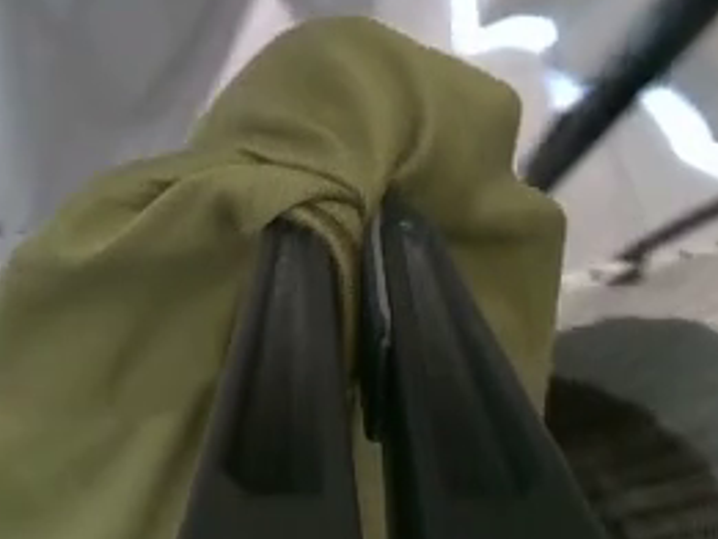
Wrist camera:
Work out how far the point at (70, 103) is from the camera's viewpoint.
around 68.6 centimeters
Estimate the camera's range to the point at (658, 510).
around 97.5 centimeters
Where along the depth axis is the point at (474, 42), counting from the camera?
around 131.7 centimeters
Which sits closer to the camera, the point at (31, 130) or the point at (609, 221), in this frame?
the point at (31, 130)
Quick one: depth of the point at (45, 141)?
around 69.3 centimeters
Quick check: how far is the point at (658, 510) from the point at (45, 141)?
around 72.5 centimeters
